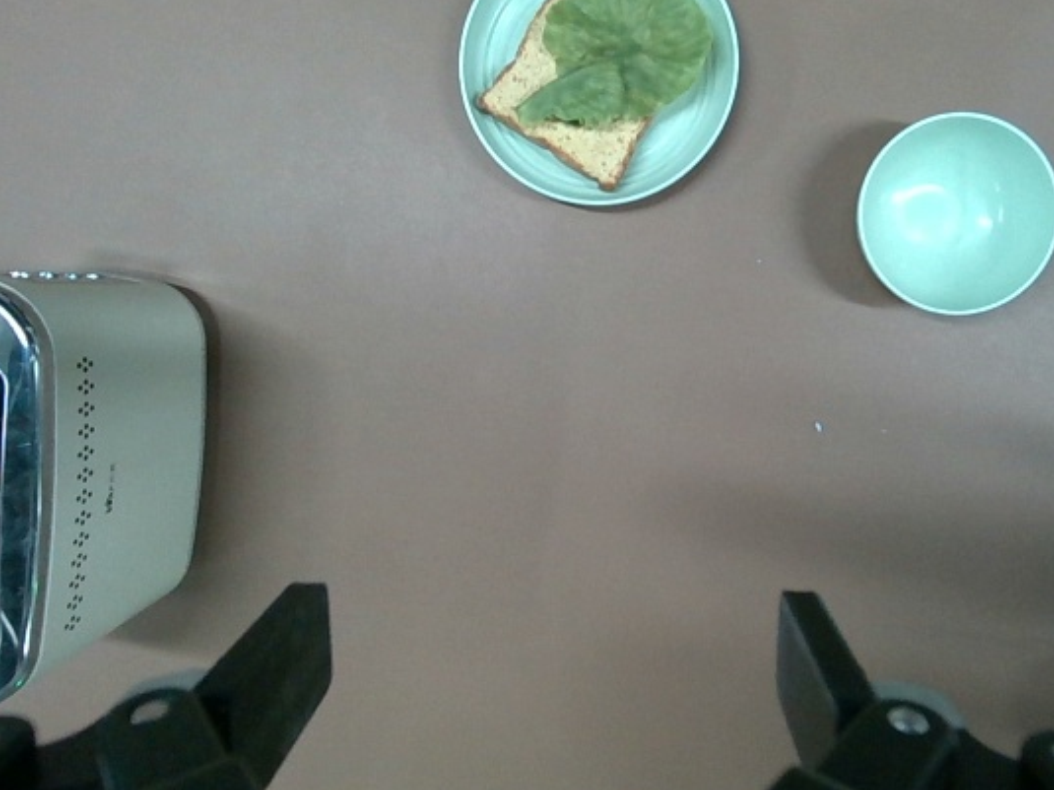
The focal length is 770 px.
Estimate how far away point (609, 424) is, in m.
0.58
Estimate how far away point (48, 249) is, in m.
0.58
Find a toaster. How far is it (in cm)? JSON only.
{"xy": [87, 363], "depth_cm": 44.6}
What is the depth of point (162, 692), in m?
0.12
